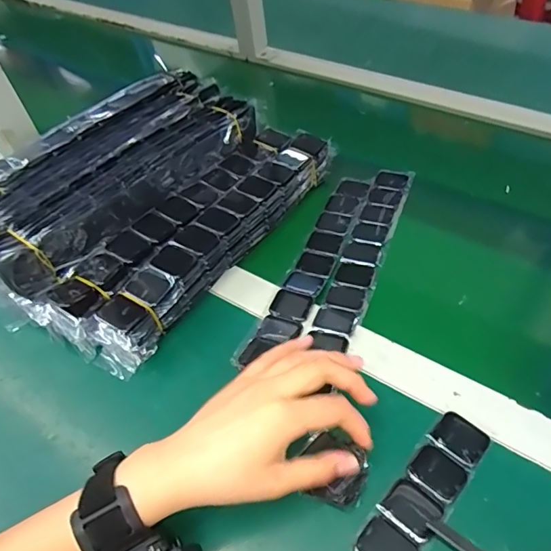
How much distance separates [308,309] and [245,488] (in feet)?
0.64

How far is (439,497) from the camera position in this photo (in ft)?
1.01

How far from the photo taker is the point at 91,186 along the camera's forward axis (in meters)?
0.47

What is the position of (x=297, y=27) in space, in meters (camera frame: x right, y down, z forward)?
(0.045, -0.458, 0.879)

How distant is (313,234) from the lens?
51.9 cm

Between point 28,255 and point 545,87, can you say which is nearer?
point 28,255

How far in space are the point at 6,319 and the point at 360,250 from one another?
36.1cm

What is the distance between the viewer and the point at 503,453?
32.3cm

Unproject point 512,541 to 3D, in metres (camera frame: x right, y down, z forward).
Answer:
(0.162, 0.182, 0.287)

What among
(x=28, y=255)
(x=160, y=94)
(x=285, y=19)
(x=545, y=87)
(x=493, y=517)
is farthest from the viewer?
(x=285, y=19)

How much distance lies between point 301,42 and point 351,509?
815 millimetres

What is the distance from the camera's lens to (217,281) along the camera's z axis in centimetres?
47.7

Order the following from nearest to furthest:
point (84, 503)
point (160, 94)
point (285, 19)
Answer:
point (84, 503), point (160, 94), point (285, 19)

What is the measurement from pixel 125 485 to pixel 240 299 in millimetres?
217

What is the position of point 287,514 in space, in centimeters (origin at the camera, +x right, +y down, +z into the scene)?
(0.9, 17.3, 31.8)

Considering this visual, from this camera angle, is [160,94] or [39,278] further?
[160,94]

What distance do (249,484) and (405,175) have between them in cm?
42.8

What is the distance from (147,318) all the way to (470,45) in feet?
2.34

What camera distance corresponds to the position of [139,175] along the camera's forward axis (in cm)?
47.7

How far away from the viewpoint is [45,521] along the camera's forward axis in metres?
0.28

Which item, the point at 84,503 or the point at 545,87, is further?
the point at 545,87

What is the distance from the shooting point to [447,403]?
1.167 feet

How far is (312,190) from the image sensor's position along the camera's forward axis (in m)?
0.57
